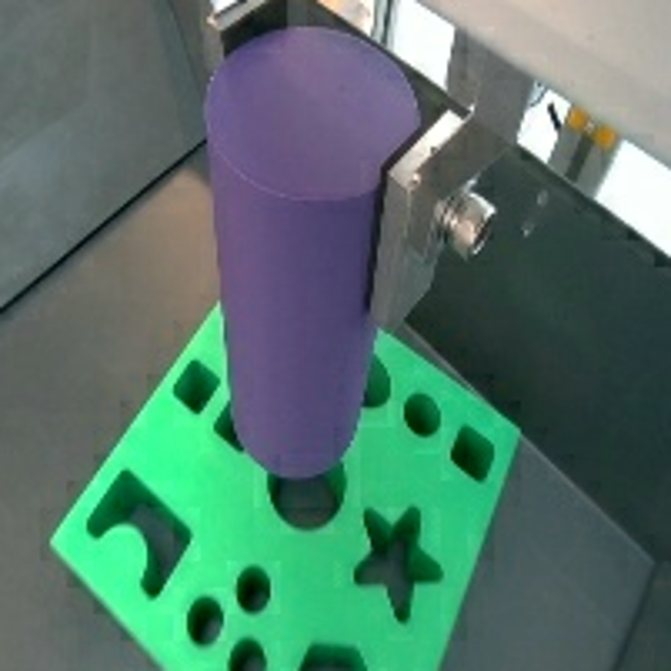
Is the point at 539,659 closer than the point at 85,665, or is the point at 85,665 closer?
the point at 85,665

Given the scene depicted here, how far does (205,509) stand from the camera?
33.6 centimetres

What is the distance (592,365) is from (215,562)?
279 millimetres

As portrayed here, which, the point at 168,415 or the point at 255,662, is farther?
the point at 168,415

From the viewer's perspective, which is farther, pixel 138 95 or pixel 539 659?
pixel 138 95

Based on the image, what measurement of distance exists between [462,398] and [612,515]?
138 mm

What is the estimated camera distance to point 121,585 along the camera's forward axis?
31.1cm

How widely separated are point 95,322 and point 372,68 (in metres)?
0.39

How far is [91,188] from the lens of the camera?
47.8cm

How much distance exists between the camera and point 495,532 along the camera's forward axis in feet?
1.31

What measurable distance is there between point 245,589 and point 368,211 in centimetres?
27.7

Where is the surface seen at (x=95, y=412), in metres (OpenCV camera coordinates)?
(-0.195, 0.047, 0.409)

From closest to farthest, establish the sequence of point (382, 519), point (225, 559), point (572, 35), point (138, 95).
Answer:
point (572, 35)
point (225, 559)
point (382, 519)
point (138, 95)

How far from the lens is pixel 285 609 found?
0.32 m

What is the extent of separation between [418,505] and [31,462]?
292 mm

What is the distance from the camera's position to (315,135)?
0.12 m

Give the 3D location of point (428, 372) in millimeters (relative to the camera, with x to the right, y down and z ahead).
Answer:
(69, 20, 396)

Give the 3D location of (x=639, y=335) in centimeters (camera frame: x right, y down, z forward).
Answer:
(19.8, 0.0, 35.4)

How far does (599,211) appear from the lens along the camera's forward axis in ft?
1.14

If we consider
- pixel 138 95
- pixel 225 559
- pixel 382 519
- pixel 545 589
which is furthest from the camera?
pixel 138 95

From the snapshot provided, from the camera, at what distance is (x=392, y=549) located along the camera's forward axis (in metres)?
0.39

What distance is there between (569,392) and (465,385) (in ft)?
0.27

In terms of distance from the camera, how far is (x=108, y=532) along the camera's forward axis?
32.4 centimetres
